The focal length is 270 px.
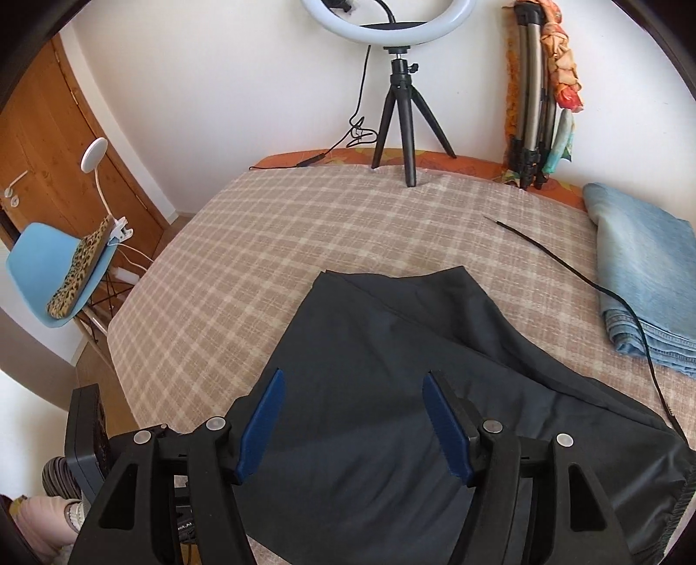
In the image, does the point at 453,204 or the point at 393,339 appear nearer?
the point at 393,339

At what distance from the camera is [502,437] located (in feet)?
0.208

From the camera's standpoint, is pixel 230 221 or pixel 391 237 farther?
pixel 230 221

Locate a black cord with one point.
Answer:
(578, 274)

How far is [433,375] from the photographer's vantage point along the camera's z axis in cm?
10.3

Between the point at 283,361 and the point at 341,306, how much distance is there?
0.079m

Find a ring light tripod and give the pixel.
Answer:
(402, 117)

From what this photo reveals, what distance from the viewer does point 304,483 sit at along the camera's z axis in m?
0.183

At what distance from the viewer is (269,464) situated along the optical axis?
0.197 metres

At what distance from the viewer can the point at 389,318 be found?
242 mm

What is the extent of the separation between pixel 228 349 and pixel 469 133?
1.639 feet

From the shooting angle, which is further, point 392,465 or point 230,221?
point 230,221

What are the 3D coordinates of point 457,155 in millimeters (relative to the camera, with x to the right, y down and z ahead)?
(197, -271, 417)

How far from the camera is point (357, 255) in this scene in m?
0.318

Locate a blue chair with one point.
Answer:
[52,270]

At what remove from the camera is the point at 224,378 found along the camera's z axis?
0.268m

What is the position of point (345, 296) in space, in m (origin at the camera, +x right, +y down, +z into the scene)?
(-0.005, -0.005, 0.268)

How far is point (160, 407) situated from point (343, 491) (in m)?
0.262

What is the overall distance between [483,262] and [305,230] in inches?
9.62

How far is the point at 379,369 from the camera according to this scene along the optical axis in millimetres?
222
